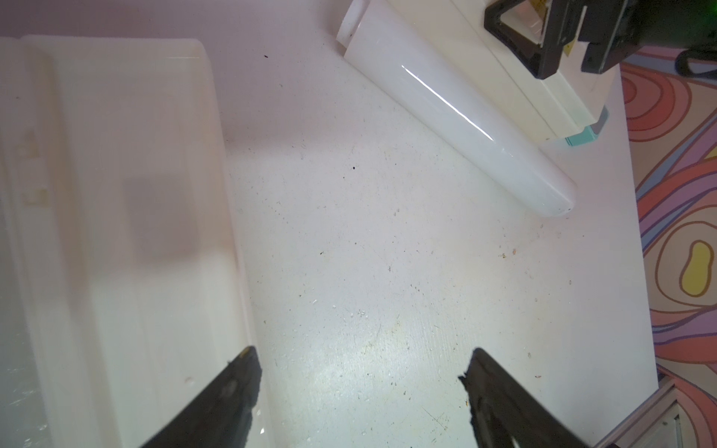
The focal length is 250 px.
The axial distance from the jaws to the glossy white plastic wrap roll at (392, 55) is 19.8 centimeters.
Looking through the wrist camera, the vertical separation between the gripper's forward line and the glossy white plastic wrap roll at (392, 55) is 11.0 centimeters up.
Compared with the jaws, the glossy white plastic wrap roll at (392, 55) is off to the right.
